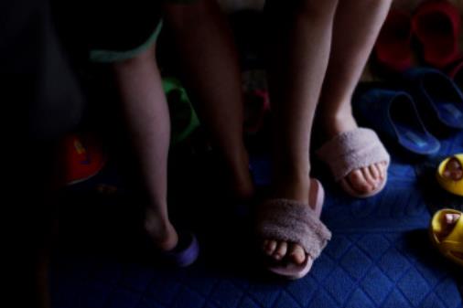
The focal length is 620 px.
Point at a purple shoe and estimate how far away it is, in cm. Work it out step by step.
Pixel: (184, 250)
Endpoints: (171, 263), (196, 238)
Size in pixels = sqrt((196 - 171)^2 + (263 - 238)^2) = 35 px
Actual size: about 6.0 cm
Distance = focal length * actual size / size in pixels = 620 * 6.0 / 35 = 106.3 cm
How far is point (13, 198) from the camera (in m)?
0.635
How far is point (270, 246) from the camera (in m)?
1.011
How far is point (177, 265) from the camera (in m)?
1.043
